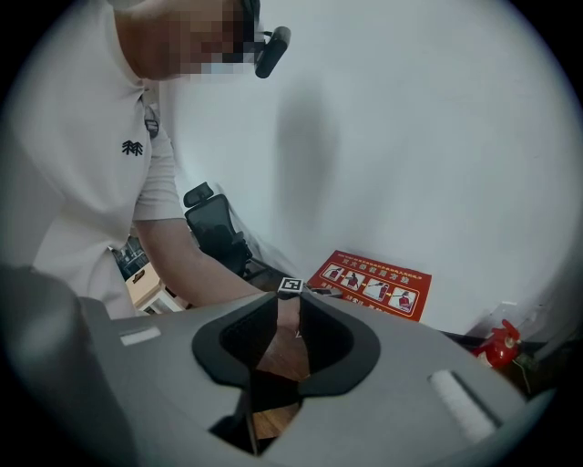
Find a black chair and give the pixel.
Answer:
(213, 228)

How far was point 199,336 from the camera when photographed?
0.047 meters
